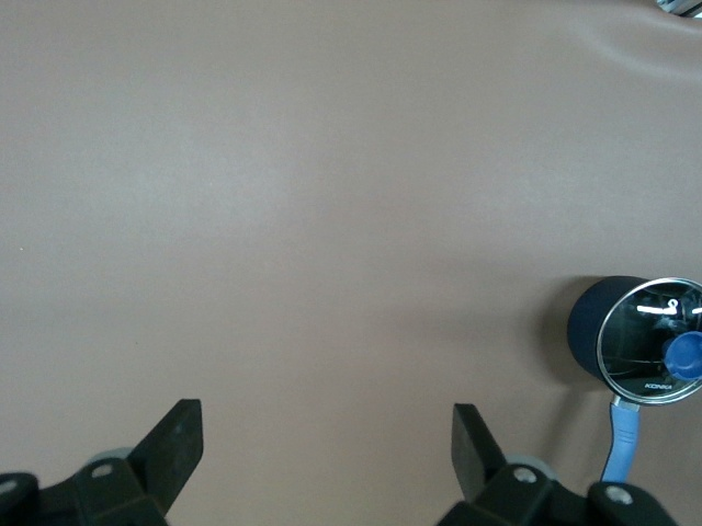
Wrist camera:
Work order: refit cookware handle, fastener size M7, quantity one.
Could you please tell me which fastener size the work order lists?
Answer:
Size M7
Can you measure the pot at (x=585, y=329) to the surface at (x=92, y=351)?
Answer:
700 millimetres
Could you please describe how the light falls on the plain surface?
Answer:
The light is soft and uneven, with a gentle glow on the surface and darker edges.
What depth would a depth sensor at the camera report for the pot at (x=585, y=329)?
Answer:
578 millimetres
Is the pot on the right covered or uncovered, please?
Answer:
The pot is covered with a glass lid.
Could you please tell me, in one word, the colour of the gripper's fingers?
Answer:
Black
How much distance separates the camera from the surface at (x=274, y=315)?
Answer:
616 millimetres
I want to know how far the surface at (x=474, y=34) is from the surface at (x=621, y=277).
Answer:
402 millimetres
